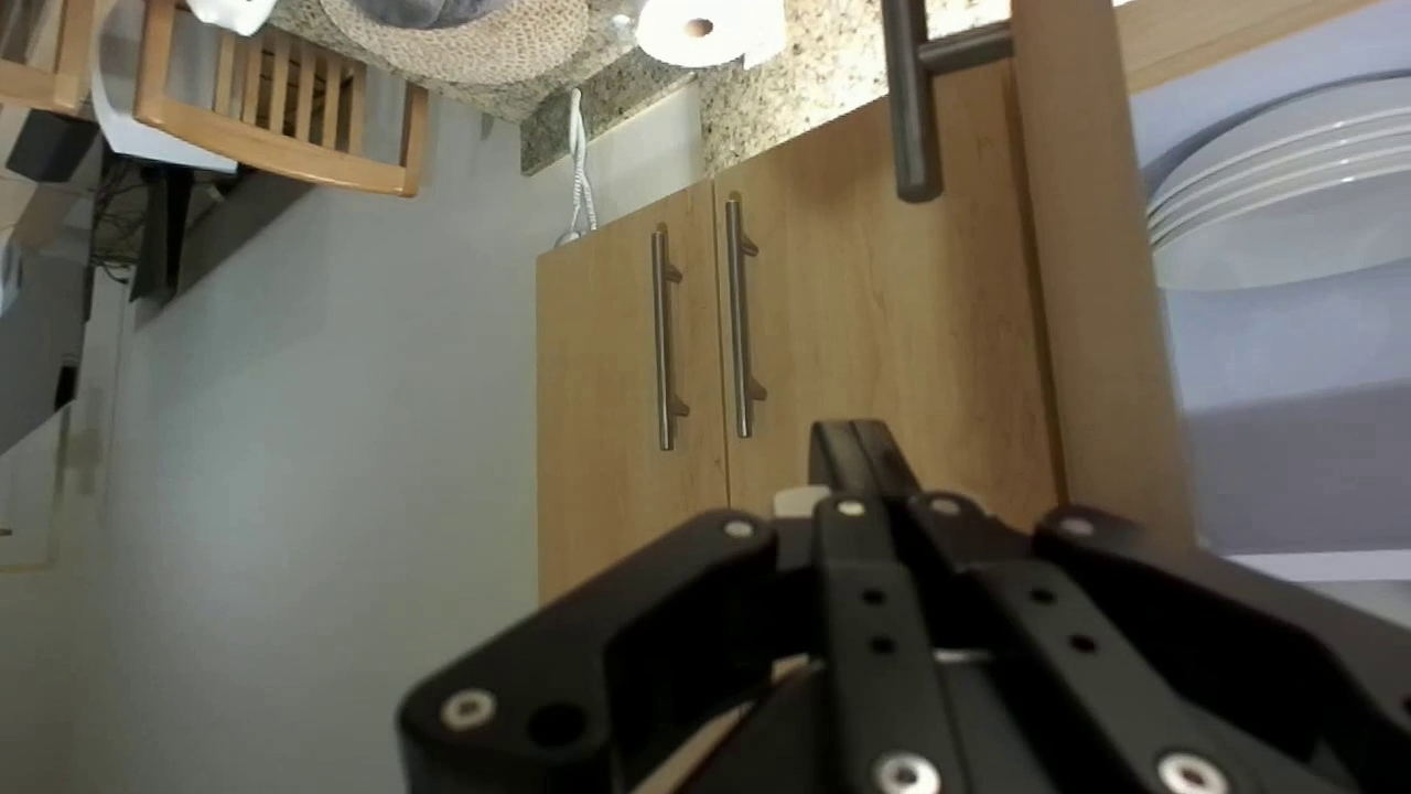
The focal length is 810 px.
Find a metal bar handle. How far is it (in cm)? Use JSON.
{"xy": [674, 409], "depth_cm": 73.9}
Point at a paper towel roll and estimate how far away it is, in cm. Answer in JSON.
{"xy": [698, 34], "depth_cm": 96.9}
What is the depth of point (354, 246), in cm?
211.2
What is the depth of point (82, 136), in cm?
240.5
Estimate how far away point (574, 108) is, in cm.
140.2
